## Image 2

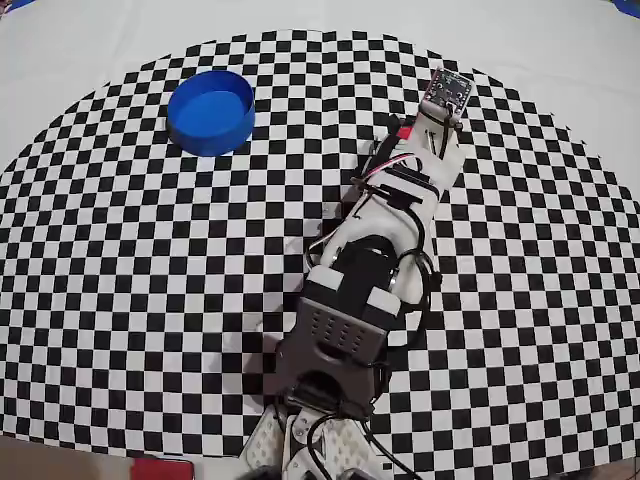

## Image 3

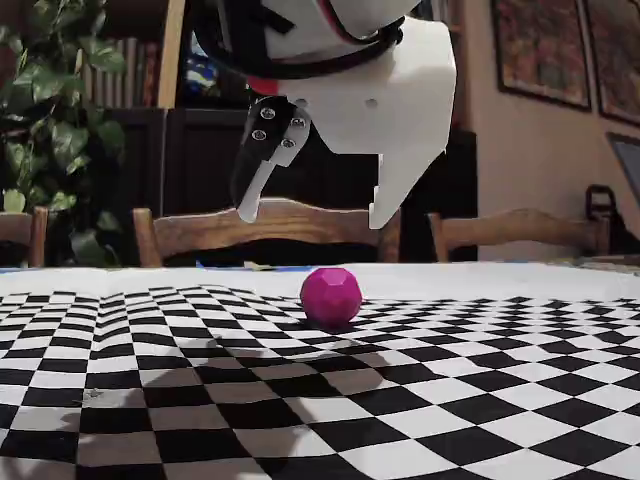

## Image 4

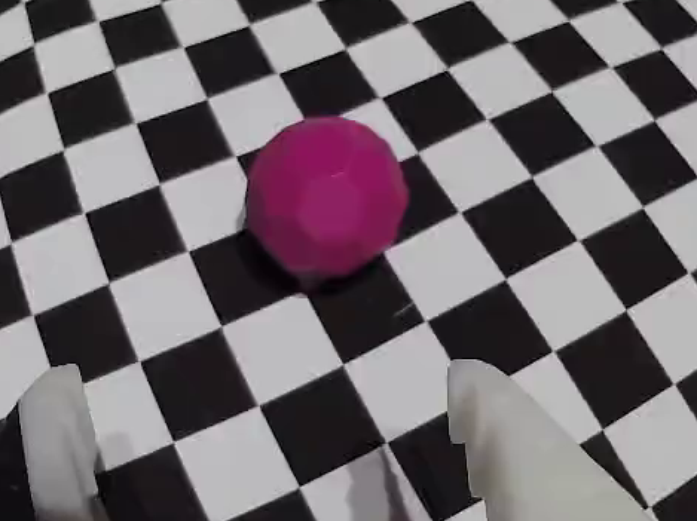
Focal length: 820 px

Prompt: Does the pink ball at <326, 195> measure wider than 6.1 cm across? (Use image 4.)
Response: no

